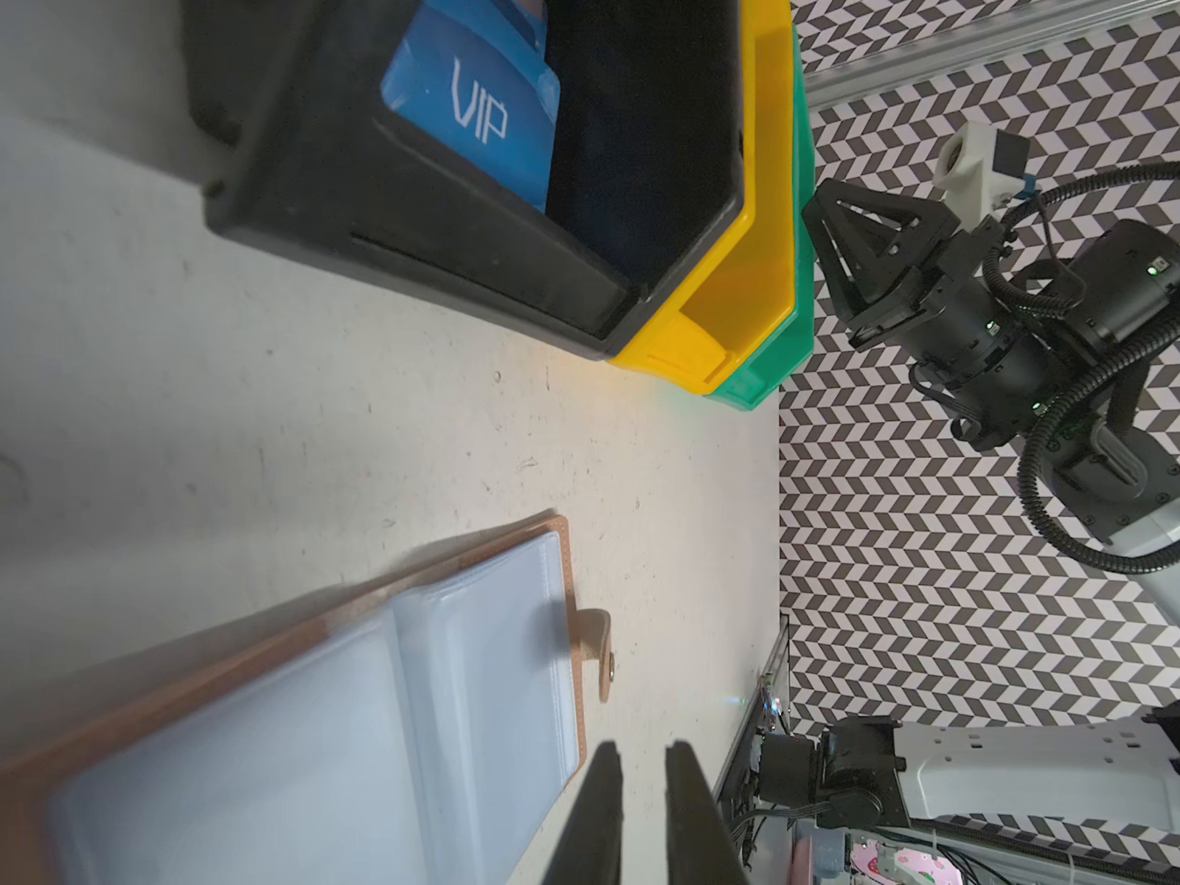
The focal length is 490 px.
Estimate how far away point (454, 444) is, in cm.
15.5
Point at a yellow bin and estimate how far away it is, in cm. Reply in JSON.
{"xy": [737, 318], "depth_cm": 28.1}
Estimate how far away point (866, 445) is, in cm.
77.4
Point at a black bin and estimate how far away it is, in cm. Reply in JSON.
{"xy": [343, 189], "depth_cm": 8.0}
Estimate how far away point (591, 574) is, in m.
0.238
